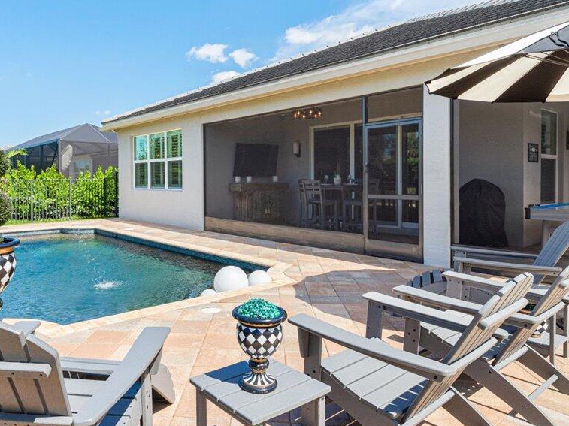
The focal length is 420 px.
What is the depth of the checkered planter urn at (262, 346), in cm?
161.9
